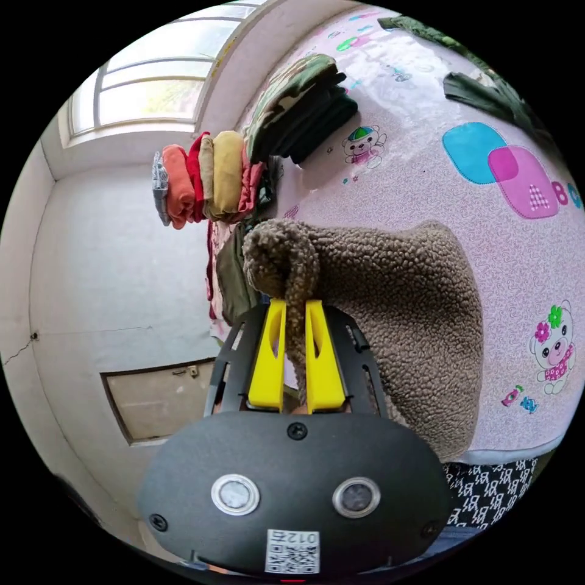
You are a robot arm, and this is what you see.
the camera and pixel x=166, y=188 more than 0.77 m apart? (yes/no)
No

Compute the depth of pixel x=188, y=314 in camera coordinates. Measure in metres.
1.5 m

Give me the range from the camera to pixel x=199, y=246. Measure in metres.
1.6 m

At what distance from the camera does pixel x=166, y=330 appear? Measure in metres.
1.4 m

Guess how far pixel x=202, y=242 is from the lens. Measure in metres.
1.6 m

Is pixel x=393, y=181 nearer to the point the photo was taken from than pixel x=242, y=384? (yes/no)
No

